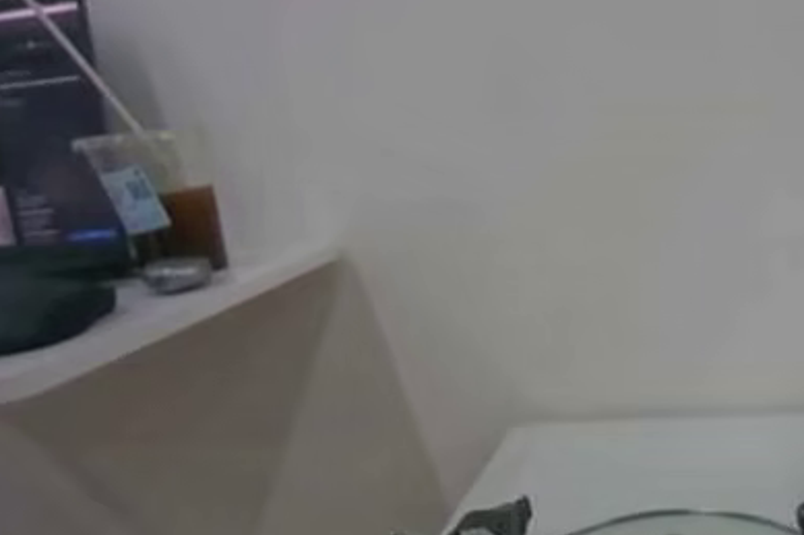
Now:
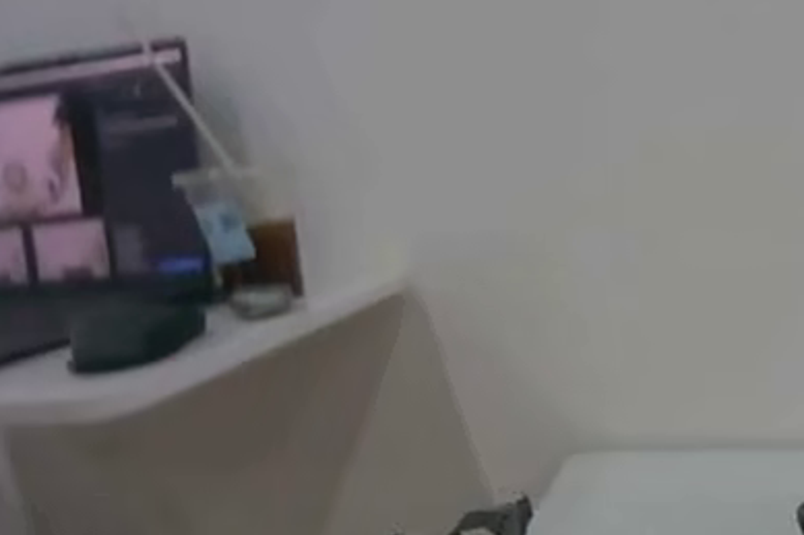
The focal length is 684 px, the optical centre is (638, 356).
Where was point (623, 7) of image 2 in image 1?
out of view
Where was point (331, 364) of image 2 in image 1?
[264, 336]
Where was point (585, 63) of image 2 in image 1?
[517, 21]
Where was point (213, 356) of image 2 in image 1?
[128, 333]
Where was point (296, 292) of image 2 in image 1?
[216, 264]
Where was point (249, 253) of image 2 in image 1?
[163, 222]
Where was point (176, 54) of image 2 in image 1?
[73, 7]
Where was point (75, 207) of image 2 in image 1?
out of view
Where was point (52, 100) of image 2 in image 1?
out of view
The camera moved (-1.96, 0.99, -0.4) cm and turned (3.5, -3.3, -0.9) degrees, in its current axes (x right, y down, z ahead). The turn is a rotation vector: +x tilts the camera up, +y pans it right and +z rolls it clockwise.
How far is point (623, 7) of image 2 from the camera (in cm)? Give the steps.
Same point in image 1: out of view, so can't triangulate
Depth ≈ 60.5 cm
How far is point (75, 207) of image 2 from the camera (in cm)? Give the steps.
Same point in image 1: out of view, so can't triangulate
Depth ≈ 73.0 cm
